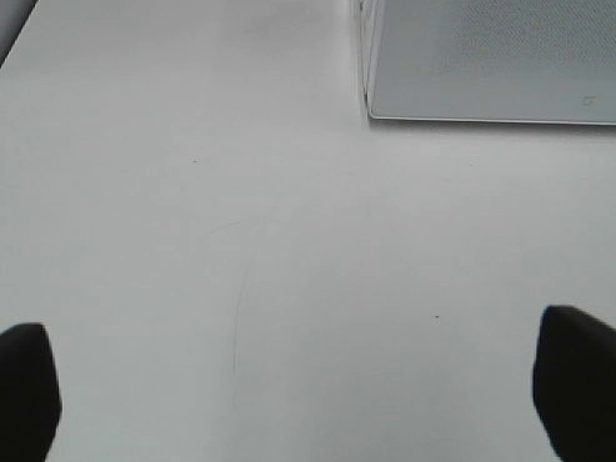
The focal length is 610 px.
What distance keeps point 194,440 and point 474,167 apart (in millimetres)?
307

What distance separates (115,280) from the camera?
16.97 inches

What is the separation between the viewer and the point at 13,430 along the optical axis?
0.103m

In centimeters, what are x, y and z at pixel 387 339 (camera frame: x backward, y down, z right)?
(-40.7, 7.1, 5.3)

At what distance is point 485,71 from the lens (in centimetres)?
49.1

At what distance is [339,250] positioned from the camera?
45.3cm

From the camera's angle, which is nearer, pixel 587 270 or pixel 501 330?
pixel 501 330

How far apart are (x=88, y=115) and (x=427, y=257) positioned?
32.1 centimetres

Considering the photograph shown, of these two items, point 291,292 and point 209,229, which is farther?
point 209,229

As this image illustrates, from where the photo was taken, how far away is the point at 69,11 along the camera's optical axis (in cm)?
64.9

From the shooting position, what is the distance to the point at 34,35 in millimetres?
619

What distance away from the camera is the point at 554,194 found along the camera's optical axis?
0.494m

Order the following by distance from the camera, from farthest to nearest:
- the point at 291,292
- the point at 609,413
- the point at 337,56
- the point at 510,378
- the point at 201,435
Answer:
the point at 337,56 → the point at 291,292 → the point at 510,378 → the point at 201,435 → the point at 609,413

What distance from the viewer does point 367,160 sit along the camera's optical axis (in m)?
0.515

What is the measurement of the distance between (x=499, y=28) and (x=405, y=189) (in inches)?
5.39

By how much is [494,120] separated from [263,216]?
22.0cm

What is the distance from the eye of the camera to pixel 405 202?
486 mm

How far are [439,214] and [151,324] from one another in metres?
0.229

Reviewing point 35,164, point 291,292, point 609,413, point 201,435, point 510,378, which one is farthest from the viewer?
point 35,164

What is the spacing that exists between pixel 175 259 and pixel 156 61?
0.245m

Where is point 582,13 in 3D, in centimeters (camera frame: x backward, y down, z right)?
(-45.3, -15.8, 19.9)

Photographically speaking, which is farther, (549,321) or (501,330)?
(501,330)

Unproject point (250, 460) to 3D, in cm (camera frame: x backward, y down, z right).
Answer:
(-35.4, 13.1, -3.3)
